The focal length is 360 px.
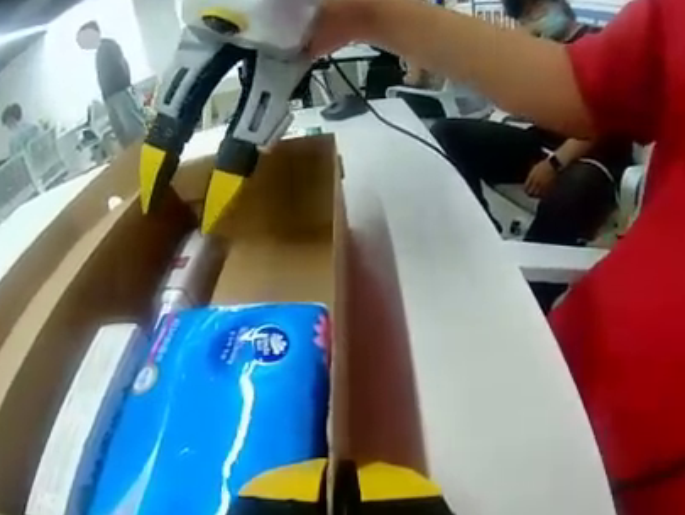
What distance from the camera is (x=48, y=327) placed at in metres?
0.138

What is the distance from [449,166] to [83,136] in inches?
177.91

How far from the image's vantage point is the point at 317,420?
125 mm

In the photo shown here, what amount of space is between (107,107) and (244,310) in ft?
11.254

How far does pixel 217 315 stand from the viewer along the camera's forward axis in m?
0.165

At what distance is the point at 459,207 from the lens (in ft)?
1.098

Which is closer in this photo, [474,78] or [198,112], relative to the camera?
[198,112]

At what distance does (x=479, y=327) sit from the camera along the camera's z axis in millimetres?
217

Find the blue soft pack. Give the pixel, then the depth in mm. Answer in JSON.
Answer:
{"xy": [208, 412], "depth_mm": 122}

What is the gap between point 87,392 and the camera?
0.128m

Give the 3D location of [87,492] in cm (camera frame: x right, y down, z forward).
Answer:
(-10.7, 9.3, 9.5)

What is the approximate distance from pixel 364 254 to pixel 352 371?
0.113 metres

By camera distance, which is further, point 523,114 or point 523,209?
point 523,209

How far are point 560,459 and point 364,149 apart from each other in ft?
1.432

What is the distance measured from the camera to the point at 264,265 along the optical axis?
0.934 ft

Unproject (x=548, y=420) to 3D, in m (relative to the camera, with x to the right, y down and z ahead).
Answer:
(0.116, 0.085, 0.158)

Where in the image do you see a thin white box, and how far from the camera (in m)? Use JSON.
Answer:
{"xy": [82, 429], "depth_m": 0.112}

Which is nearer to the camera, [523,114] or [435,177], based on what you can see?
[523,114]

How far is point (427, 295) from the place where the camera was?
24.6 centimetres

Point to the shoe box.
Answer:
(19, 353)
